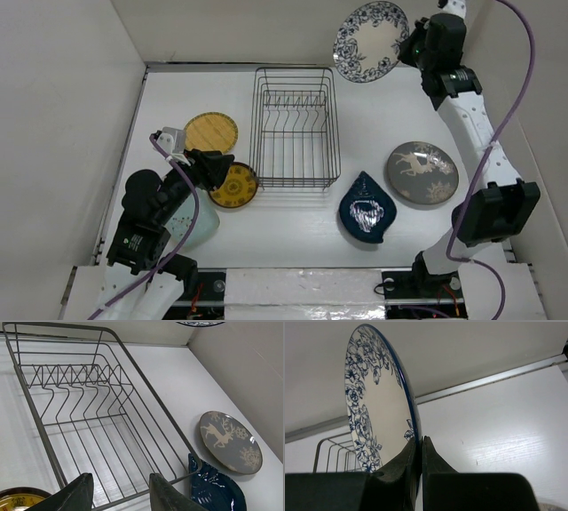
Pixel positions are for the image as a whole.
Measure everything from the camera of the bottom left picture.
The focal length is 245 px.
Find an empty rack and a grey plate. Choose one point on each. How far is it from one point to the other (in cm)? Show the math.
Empty rack: at (92, 414), depth ≈ 55.9 cm
Grey plate: at (231, 449), depth ≈ 68.7 cm
Difference in the image plane ≈ 38.1 cm
Depth difference = 68.7 − 55.9 = 12.8 cm
Distance = √(difference in the image plane² + depth difference²) = √(38.1² + 12.8²) = 40.2 cm
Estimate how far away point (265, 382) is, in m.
0.794
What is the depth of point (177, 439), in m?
0.624
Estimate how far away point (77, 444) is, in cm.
49.8
